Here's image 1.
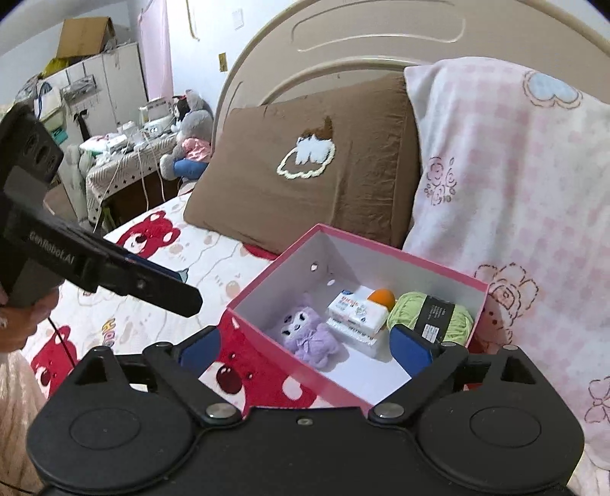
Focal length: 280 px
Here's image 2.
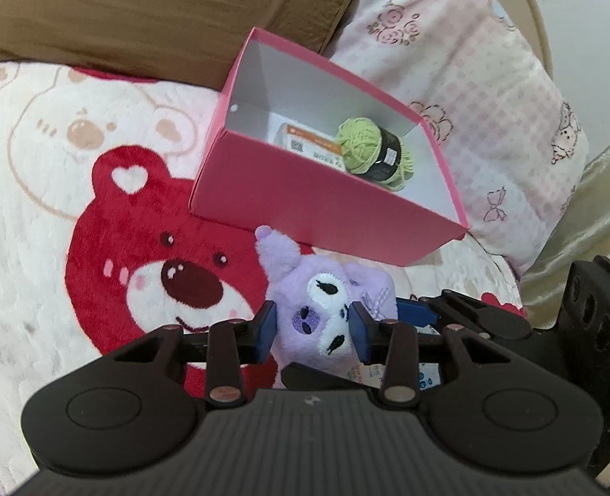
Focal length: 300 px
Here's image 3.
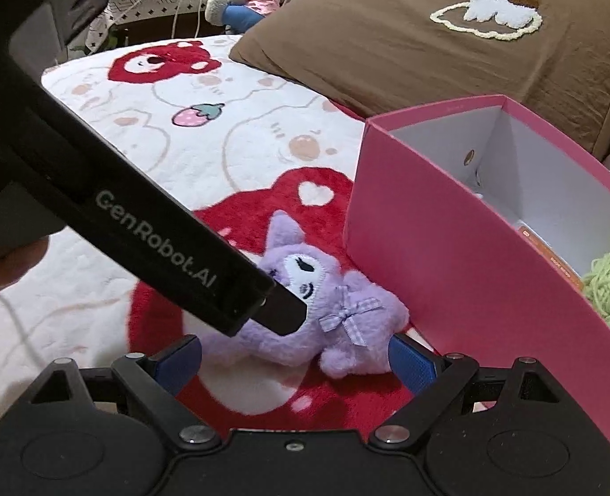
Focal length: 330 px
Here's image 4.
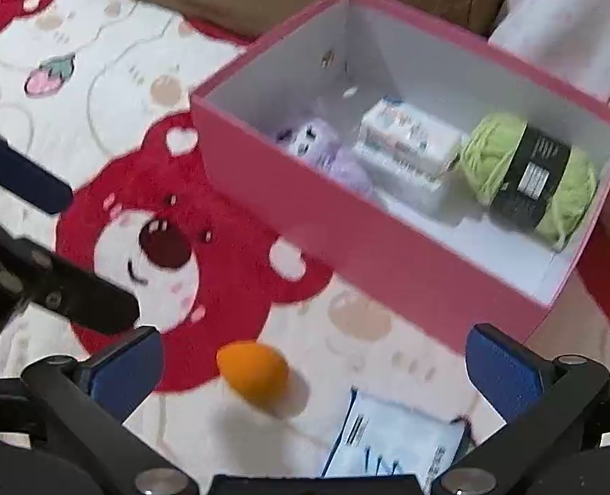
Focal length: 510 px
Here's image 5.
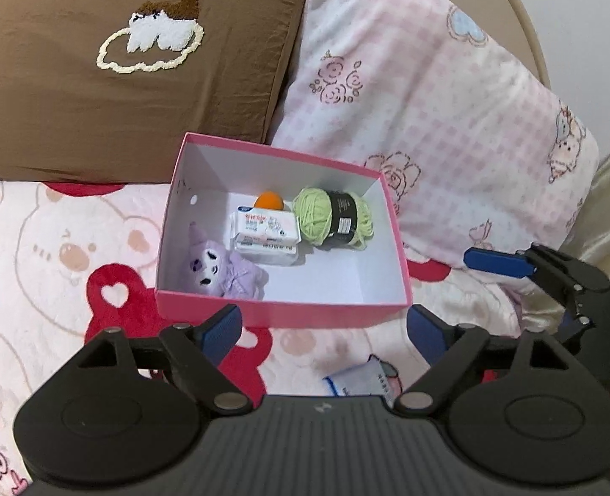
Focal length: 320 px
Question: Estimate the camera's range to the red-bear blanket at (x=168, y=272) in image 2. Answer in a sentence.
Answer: The red-bear blanket at (x=168, y=272) in image 2 is at a depth of 22.2 centimetres.

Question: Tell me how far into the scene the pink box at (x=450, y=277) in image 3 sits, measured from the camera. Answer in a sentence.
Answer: The distance between the lens and the pink box at (x=450, y=277) in image 3 is 16.3 centimetres.

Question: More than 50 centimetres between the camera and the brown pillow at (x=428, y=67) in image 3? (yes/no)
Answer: No

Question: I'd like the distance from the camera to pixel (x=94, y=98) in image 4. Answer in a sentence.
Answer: Seen from the camera, pixel (x=94, y=98) in image 4 lies at a depth of 51.3 centimetres.

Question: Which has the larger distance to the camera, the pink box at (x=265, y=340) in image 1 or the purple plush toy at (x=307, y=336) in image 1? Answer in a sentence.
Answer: Of the pair the pink box at (x=265, y=340) in image 1 and the purple plush toy at (x=307, y=336) in image 1, the one farther out is the purple plush toy.

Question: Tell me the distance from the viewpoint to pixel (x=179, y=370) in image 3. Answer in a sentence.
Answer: From where the picture was taken, pixel (x=179, y=370) in image 3 is about 10.3 centimetres away.

